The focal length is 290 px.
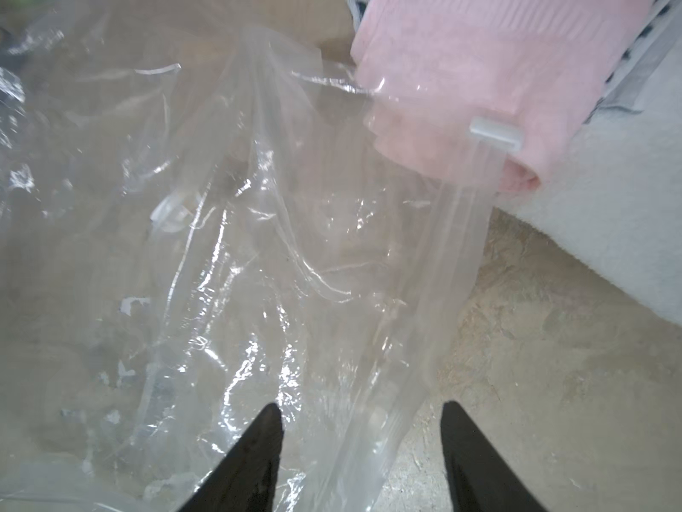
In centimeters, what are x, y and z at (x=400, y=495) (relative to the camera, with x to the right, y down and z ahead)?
(4.4, 16.0, 20.4)

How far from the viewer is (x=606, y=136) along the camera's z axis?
16.9cm

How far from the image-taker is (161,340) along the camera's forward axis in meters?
0.273

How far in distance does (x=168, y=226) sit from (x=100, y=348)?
4.87 inches

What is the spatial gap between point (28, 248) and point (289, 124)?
31.4cm

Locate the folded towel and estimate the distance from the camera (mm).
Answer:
[461,57], 190 mm

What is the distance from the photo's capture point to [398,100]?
218mm

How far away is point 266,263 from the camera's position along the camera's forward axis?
0.260 meters

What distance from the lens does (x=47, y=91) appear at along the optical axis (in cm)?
37.2

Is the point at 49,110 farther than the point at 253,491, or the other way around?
the point at 49,110

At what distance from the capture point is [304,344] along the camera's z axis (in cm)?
24.0

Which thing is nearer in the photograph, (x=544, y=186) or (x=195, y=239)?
(x=544, y=186)

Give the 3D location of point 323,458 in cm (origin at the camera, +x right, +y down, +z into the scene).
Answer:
(-1.3, 14.5, 22.1)

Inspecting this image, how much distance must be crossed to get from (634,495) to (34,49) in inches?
28.75

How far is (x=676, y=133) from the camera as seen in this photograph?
15.5 centimetres

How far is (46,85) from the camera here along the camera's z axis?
37.4 cm

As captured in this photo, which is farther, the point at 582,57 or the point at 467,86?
the point at 467,86

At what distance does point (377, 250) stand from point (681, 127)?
7.81 inches
